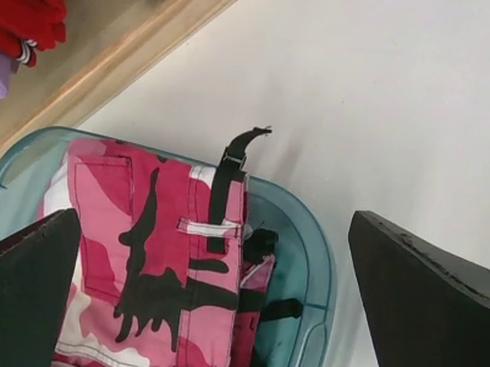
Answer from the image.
Q1. What depth would a depth sensor at the camera report for the pink camouflage garment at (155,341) in m? Digits only.
A1. 0.366

Q2. left or right for the pink camouflage garment
A2. left

